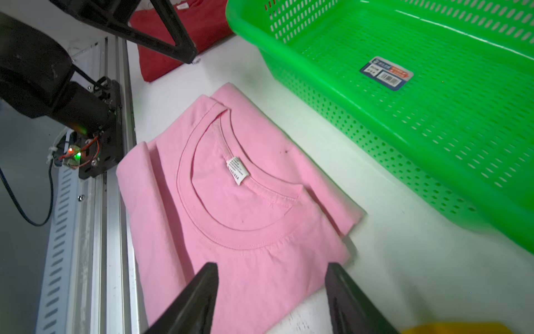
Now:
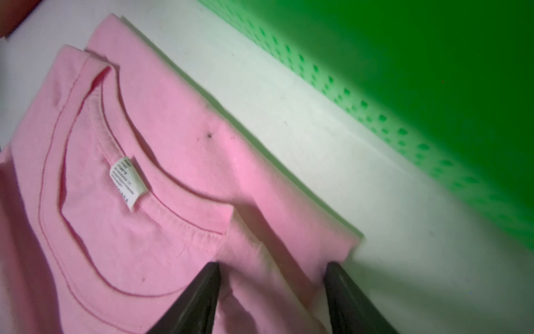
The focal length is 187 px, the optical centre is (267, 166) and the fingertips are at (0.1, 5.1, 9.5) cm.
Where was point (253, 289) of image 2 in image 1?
[310, 226]
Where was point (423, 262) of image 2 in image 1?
[398, 226]
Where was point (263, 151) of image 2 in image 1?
[315, 163]
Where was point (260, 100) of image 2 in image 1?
[314, 138]
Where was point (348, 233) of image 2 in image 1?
[359, 209]
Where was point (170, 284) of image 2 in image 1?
[258, 224]
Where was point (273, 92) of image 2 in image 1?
[322, 135]
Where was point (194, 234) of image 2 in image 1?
[278, 197]
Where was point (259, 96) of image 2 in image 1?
[313, 136]
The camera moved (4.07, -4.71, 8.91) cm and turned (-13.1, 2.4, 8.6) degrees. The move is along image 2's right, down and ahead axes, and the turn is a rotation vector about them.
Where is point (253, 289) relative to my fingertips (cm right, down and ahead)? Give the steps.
Match in image 1: (310, 226)
Lens distortion: small
Without the rotation = (310, 226) rotated by (13.1, -2.4, -8.6) degrees = (305, 175)
Disparity in y = 175 - 289 = -114 px
Pixels from centre = 175 - 166 = 9 px
Depth = (focal length * move down - pixels from centre * move ahead) / disparity = (187 * (-4.71) - 9 * 8.91) / (-114) = (-880.77 - 80.19) / (-114) = -960.96 / (-114) = 8.4 cm
Right of the camera ~ -0.7 cm
Down from the camera ~ 5.2 cm
Offset = (right, down, depth) - fingertips = (-0.7, 5.2, 8.4) - (0.1, 5.1, 9.5) = (-0.8, 0.1, -1.1) cm
Between the fingers? yes
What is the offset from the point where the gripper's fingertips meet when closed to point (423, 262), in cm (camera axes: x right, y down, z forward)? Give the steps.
Match in image 1: (398, 226)
Lens distortion: small
Without the rotation = (398, 226) rotated by (13.1, -2.4, -8.6) degrees = (387, 162)
Disparity in y = 162 - 262 = -100 px
Pixels from centre = 162 - 166 = -4 px
Depth = (focal length * move down - pixels from centre * move ahead) / disparity = (187 * (-4.71) - (-4) * 8.91) / (-100) = (-880.77 - (-35.64)) / (-100) = -845.13 / (-100) = 8.5 cm
Right of the camera ~ 7.0 cm
Down from the camera ~ 4.1 cm
Offset = (right, down, depth) - fingertips = (7.0, 4.1, 8.5) - (0.1, 5.1, 9.5) = (6.9, -1.0, -1.0) cm
Between the fingers? no
